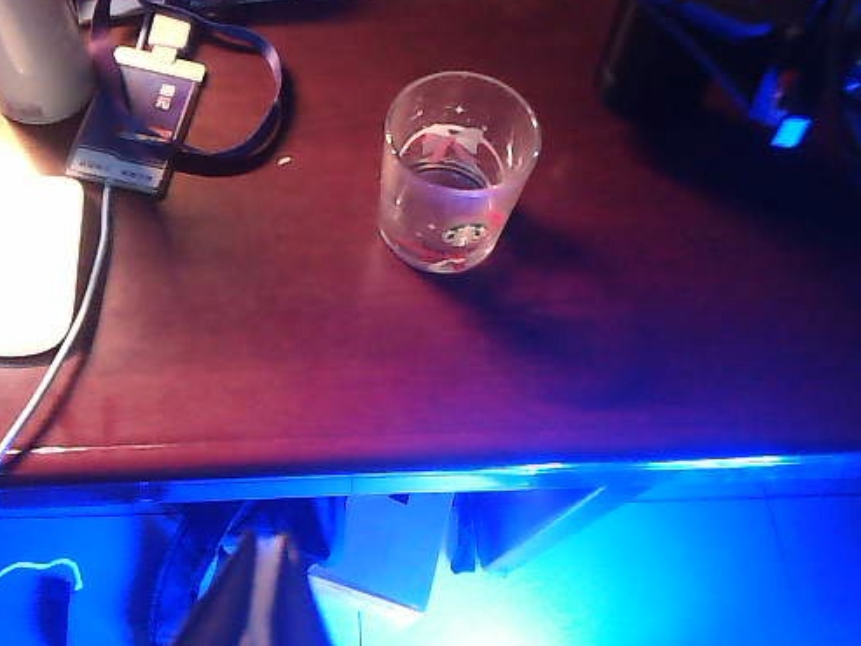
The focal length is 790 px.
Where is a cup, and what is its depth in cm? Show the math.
Location: (460, 158)
Edge pixels: (452, 271), (467, 71)
Apparent size = √((467 - 452)² + (271 - 71)²) = 201 px
Physical size ≈ 11.2 cm
Depth = focal length × physical size / apparent size = 790 × 11.2 / 201 = 44.0 cm
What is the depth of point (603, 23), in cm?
56.7
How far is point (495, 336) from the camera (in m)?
0.45
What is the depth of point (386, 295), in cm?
45.5
